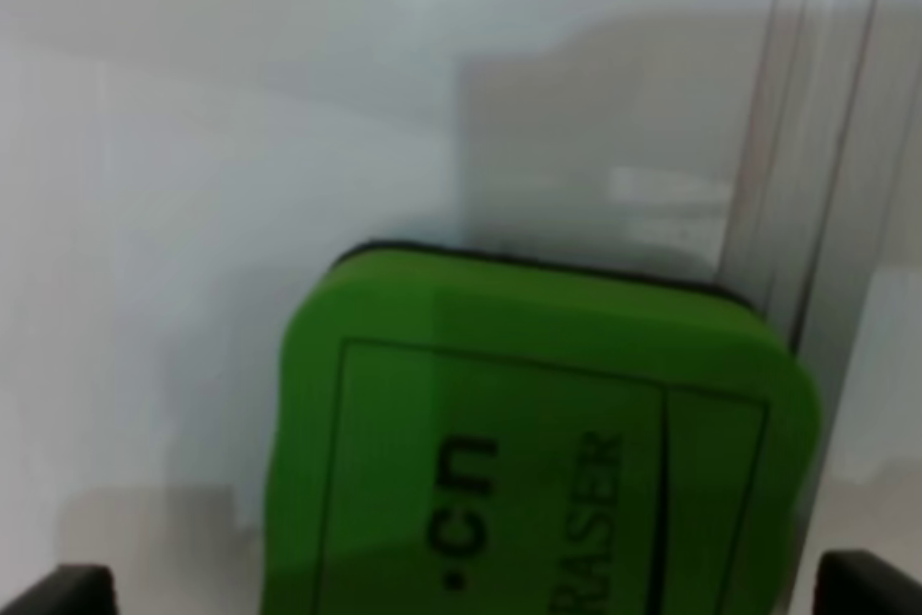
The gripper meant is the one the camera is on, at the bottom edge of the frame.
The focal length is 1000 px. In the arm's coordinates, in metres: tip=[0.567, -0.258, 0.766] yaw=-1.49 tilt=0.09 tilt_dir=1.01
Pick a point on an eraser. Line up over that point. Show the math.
Eraser: pixel (532, 518)
Where the gripper would land: (458, 595)
Gap right in the picture ≈ 0.009 m
Gap up in the picture ≈ 0.010 m
Picture right, in the arm's axes = (cos(yaw), sin(yaw)) = (cos(-1.49), sin(-1.49)) = (0.081, -0.997)
Picture up, in the arm's axes = (-sin(yaw), cos(yaw)) = (0.997, 0.081)
Move = gap right * picture right + gap up * picture up = 0.009 * (0.081, -0.997) + 0.010 * (0.997, 0.081) = (0.011, -0.008) m
New position = tip + move = (0.567, -0.258) + (0.011, -0.008) = (0.578, -0.266) m
Distance to move = sqrt(0.011^2 + (-0.008)^2) = 0.014 m
Lined up before moving (within 0.02 m)? 0.014 < 0.02, so yes
